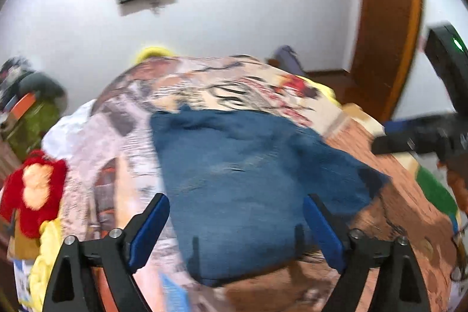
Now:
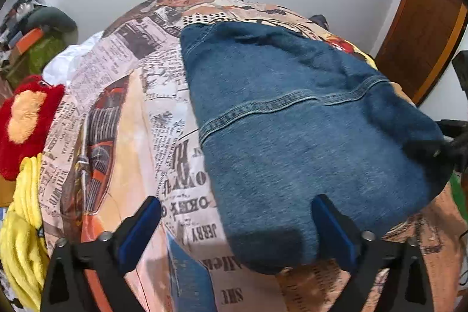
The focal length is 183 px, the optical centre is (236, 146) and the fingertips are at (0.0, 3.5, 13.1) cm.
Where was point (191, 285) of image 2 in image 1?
[176, 303]
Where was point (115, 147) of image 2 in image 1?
[116, 213]
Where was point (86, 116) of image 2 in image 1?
[90, 191]
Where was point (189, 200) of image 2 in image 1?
[170, 246]
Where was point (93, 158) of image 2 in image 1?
[102, 222]
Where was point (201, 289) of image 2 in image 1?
[183, 305]
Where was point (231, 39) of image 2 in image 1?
[180, 128]
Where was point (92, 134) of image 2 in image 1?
[98, 204]
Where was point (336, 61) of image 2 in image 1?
[256, 128]
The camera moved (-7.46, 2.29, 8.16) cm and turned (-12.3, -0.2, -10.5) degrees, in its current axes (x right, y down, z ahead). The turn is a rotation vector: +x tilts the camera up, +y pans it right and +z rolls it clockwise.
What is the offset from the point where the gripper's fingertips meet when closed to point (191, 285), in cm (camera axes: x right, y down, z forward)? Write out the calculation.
Match in image 1: (176, 303)
Lens distortion: too large to triangulate
Depth ≈ 14.0 cm
Right of the camera ≈ -4.4 cm
Down from the camera ≈ 13.9 cm
From the fingertips = (right, down, depth) − fingertips = (-4.4, 13.9, 14.0) − (0.0, 3.5, 13.1) = (-4.4, 10.4, 0.9) cm
Between the fingers? no
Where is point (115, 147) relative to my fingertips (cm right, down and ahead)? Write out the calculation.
Match in image 1: (116, 213)
Lens distortion: too large to triangulate
Depth ≈ 22.4 cm
Right of the camera ≈ -17.4 cm
Down from the camera ≈ 0.1 cm
From the fingertips = (right, down, depth) − fingertips = (-17.4, 0.1, 22.4) − (0.0, 3.5, 13.1) = (-17.4, -3.4, 9.3) cm
Between the fingers? no
